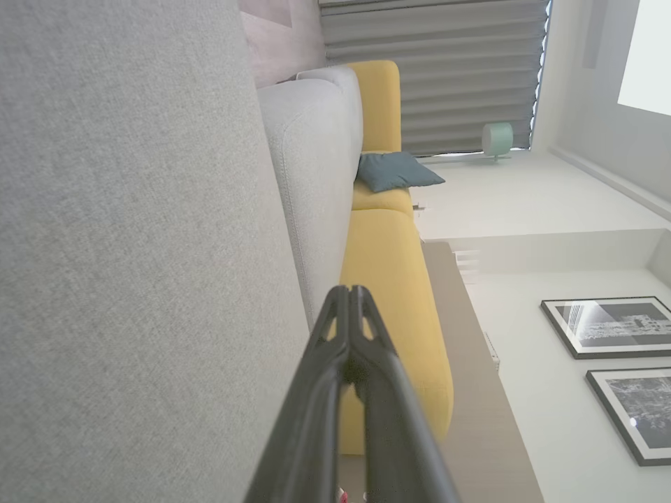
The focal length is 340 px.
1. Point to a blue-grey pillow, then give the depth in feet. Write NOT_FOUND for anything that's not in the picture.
column 396, row 172, 6.6 ft
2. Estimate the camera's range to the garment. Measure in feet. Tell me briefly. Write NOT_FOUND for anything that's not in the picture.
NOT_FOUND
